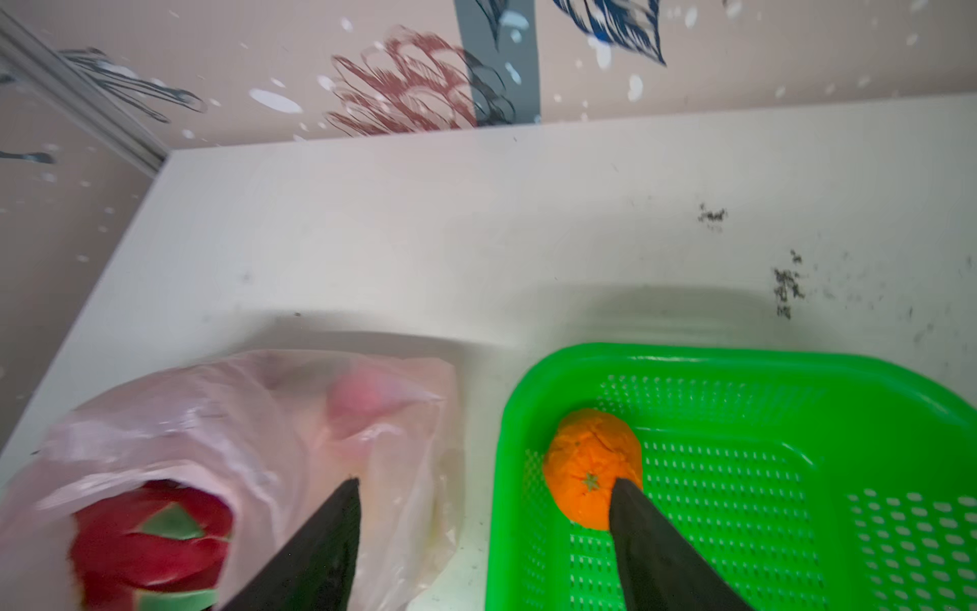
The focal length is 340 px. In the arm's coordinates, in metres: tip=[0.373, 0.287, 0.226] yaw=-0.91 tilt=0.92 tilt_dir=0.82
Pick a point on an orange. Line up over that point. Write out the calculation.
Orange: pixel (587, 465)
Going straight down, the gripper lands at: (527, 481)
Offset right in the image ≈ 0.038 m
Offset up in the image ≈ 0.010 m
Image right, in the arm's axes = (cos(yaw), sin(yaw)) = (cos(-0.91), sin(-0.91)) = (0.614, -0.790)
Image up, in the arm's axes = (-sin(yaw), cos(yaw)) = (0.790, 0.614)
Move = offset right · image right + offset up · image up = 0.038 · (0.614, -0.790) + 0.010 · (0.790, 0.614) = (0.031, -0.024) m
Goal = tip + move = (0.373, 0.287) + (0.031, -0.024) = (0.404, 0.263) m
Distance to move = √(0.031² + (-0.024)²) = 0.039 m
Lined up already (within 0.02 m)? 0.039 ≥ 0.02, so no
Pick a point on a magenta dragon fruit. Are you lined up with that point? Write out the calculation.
Magenta dragon fruit: pixel (153, 528)
Going straight down, the gripper lands at: (527, 481)
Offset right in the image ≈ -0.267 m
Offset up in the image ≈ -0.028 m
Image right, in the arm's axes = (cos(yaw), sin(yaw)) = (cos(-0.91), sin(-0.91)) = (0.614, -0.790)
Image up, in the arm's axes = (-sin(yaw), cos(yaw)) = (0.790, 0.614)
Move = offset right · image right + offset up · image up = -0.267 · (0.614, -0.790) + (-0.028) · (0.790, 0.614) = (-0.186, 0.194) m
Goal = tip + move = (0.373, 0.287) + (-0.186, 0.194) = (0.187, 0.481) m
Distance to move = √((-0.186)² + 0.194²) = 0.269 m
Lined up (within 0.02 m)? 0.269 ≥ 0.02, so no
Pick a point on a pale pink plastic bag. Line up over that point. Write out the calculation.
Pale pink plastic bag: pixel (239, 423)
Going straight down, the gripper lands at: (527, 481)
Offset right in the image ≈ -0.184 m
Offset up in the image ≈ 0.034 m
Image right, in the arm's axes = (cos(yaw), sin(yaw)) = (cos(-0.91), sin(-0.91)) = (0.614, -0.790)
Image up, in the arm's axes = (-sin(yaw), cos(yaw)) = (0.790, 0.614)
Move = offset right · image right + offset up · image up = -0.184 · (0.614, -0.790) + 0.034 · (0.790, 0.614) = (-0.086, 0.166) m
Goal = tip + move = (0.373, 0.287) + (-0.086, 0.166) = (0.287, 0.453) m
Distance to move = √((-0.086)² + 0.166²) = 0.187 m
Lined up already (within 0.02 m)? 0.187 ≥ 0.02, so no
